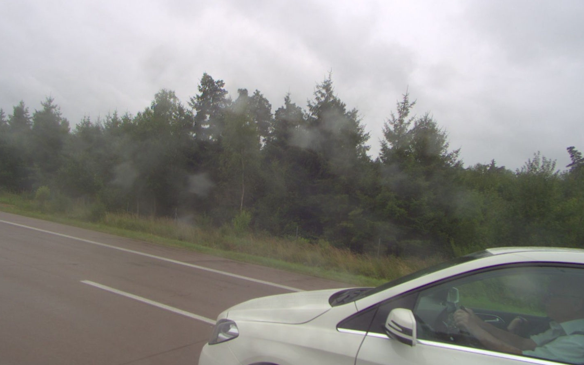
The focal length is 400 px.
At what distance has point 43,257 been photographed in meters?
8.49

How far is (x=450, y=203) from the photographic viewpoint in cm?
2600

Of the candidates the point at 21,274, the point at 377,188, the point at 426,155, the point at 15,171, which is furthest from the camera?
the point at 15,171

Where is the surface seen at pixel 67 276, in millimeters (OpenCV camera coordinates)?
(-3988, 1590, 6794)

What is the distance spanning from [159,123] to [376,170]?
18.2 metres

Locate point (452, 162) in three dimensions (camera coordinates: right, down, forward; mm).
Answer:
(10389, -1188, 27255)

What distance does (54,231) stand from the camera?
13909 mm

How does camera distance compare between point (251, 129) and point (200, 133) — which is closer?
point (251, 129)

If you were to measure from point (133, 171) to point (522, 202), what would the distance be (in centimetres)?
2683

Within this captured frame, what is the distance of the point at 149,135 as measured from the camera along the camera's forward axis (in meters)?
32.2

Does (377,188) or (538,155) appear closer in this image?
(538,155)

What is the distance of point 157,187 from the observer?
31.7 m

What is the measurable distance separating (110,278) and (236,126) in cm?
2199

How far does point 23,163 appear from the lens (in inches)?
1783

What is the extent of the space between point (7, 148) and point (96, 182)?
1768 cm

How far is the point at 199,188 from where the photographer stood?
32213 millimetres

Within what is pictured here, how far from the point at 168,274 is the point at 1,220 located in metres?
11.5

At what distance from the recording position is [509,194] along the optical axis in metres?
21.9

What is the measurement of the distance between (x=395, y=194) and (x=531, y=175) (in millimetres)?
6769

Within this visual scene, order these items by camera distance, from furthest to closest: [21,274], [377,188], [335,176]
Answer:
[335,176]
[377,188]
[21,274]

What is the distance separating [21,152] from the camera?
1787 inches

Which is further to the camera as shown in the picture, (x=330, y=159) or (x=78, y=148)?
(x=78, y=148)

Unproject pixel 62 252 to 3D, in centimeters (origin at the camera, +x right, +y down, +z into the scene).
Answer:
(-568, 165, 951)
